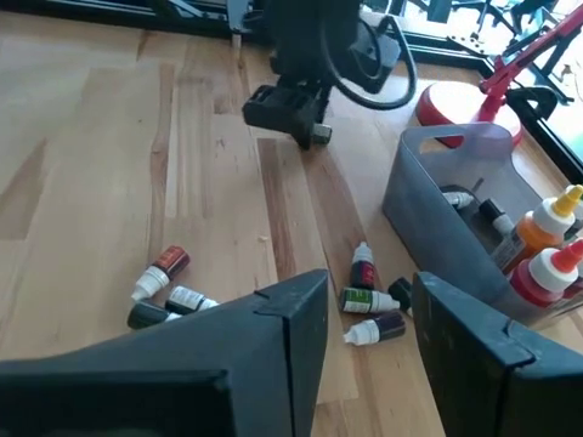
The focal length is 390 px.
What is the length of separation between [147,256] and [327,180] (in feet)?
0.61

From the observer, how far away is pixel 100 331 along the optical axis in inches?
10.80

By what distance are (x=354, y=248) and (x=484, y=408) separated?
0.29m

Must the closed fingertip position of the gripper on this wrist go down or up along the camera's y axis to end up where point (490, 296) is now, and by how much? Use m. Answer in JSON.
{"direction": "down", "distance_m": 0.039}

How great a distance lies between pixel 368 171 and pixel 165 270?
9.36 inches

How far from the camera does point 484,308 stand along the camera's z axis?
76 mm

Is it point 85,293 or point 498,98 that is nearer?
point 85,293

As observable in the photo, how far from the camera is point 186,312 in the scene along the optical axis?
27.6 centimetres

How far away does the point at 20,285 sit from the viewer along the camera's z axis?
0.946ft

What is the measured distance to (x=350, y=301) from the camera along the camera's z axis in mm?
298

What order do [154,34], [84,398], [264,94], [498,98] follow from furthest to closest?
1. [154,34]
2. [498,98]
3. [264,94]
4. [84,398]

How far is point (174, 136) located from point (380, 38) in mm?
224

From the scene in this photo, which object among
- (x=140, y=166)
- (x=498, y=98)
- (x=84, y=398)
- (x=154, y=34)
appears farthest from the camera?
(x=154, y=34)

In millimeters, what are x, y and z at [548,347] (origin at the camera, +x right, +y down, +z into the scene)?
(42, 21, 59)

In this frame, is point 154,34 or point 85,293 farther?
point 154,34

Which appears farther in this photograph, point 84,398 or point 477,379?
point 477,379

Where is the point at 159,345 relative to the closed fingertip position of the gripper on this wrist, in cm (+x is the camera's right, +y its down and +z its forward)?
(-4.1, -0.1, -5.2)

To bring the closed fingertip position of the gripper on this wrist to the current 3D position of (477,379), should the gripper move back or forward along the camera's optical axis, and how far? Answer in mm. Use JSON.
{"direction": "back", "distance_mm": 44}

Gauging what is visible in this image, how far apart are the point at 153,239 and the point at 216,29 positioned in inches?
14.19

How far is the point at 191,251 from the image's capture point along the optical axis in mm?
326

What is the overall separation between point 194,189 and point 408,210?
7.67 inches

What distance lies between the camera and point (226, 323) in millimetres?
65

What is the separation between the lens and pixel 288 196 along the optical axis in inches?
15.14

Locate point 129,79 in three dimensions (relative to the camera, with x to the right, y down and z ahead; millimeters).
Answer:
(-182, -158, 467)

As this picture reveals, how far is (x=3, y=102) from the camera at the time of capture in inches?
16.09

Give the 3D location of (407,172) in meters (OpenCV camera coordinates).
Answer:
(0.102, -0.040, 0.335)

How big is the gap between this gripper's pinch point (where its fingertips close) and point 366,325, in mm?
192
